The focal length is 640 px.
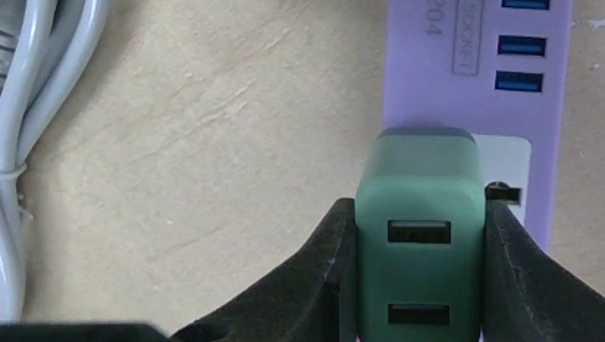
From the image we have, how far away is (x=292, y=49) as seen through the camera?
0.206 metres

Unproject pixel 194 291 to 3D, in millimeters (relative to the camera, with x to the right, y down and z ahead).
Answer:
(-36, 41, 233)

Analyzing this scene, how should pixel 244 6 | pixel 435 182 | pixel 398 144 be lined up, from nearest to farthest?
pixel 435 182, pixel 398 144, pixel 244 6

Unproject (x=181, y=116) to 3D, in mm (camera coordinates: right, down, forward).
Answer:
(-38, -18, 220)

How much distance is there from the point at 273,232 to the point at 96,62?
0.262ft

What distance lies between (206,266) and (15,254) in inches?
2.34

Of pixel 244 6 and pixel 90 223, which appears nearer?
pixel 244 6

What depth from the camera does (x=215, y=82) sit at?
21.4 centimetres

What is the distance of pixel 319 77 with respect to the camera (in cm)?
20.6

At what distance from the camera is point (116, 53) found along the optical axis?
22.0 centimetres

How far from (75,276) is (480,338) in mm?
164

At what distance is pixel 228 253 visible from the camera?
227 millimetres

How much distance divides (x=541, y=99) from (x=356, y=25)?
0.216ft

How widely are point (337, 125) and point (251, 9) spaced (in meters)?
0.045

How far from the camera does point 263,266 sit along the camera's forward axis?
0.738 feet

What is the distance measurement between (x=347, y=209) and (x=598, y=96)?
0.334 feet

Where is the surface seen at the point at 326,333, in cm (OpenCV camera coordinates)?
(0.3, 2.0, 7.9)

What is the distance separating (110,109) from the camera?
225 millimetres

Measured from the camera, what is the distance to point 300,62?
0.677 feet

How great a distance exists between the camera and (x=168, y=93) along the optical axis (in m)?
0.219

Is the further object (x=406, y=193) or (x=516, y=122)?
(x=516, y=122)

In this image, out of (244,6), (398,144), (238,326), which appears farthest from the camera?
(244,6)

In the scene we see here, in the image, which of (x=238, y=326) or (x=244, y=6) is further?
(x=244, y=6)
